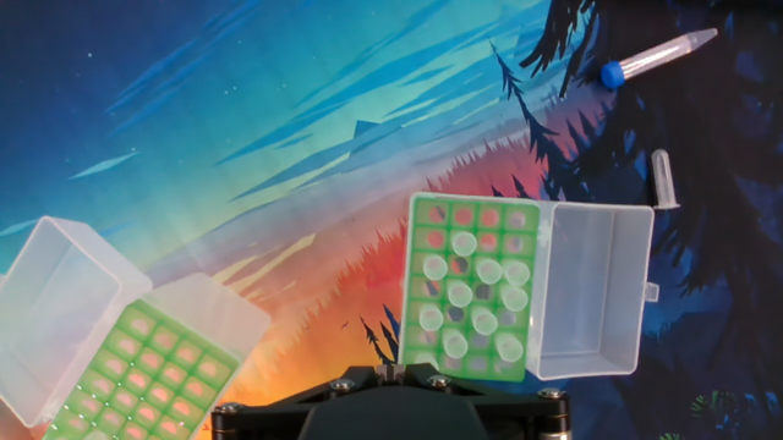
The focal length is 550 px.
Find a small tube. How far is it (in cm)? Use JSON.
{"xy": [662, 166], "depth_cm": 49.3}
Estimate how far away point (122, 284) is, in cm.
38.2
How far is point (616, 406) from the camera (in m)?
0.524
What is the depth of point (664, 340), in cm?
51.8
